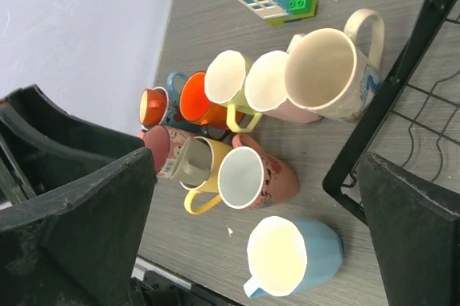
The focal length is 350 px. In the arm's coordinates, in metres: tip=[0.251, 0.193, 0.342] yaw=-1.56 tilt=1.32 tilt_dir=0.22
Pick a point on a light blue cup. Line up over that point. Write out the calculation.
Light blue cup: at (322, 239)
Spot straight below the gripper: (442, 214)
Gap right in the image ≈ -0.118 m
Gap up in the image ≈ -0.026 m
Image right, in the arm's axes = (cos(yaw), sin(yaw)) = (cos(-1.56), sin(-1.56)) = (0.011, -1.000)
Image up, in the arm's axes = (-sin(yaw), cos(yaw)) = (1.000, 0.011)
Move = gap right × image right + gap up × image up = -0.118 × (0.011, -1.000) + (-0.026) × (1.000, 0.011) = (-0.027, 0.118) m
Target = tip + move = (0.251, 0.193) + (-0.027, 0.118) = (0.224, 0.311) m
Length of the move = √((-0.027)² + 0.118²) = 0.121 m
Already lined up (within 0.02 m)? 0.121 ≥ 0.02, so no
